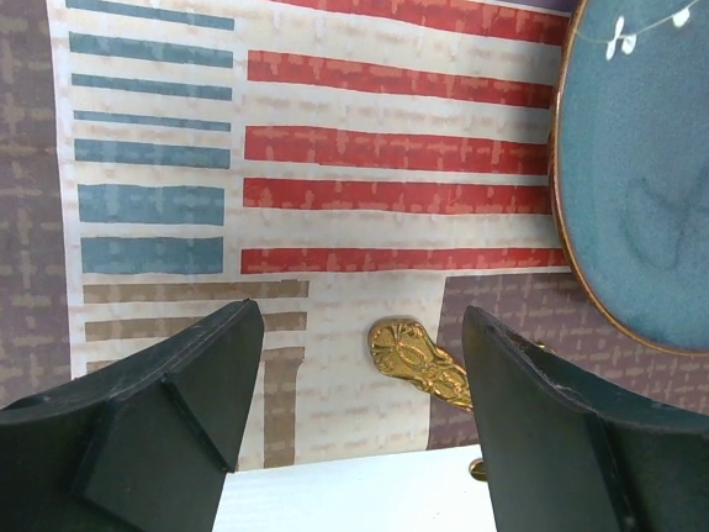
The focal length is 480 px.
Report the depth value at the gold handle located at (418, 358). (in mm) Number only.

205

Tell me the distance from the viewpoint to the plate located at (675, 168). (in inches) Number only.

8.2

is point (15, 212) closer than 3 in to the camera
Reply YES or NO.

NO

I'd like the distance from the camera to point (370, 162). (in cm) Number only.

17.9

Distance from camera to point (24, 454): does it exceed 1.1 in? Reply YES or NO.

YES

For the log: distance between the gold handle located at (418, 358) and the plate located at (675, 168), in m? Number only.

0.143

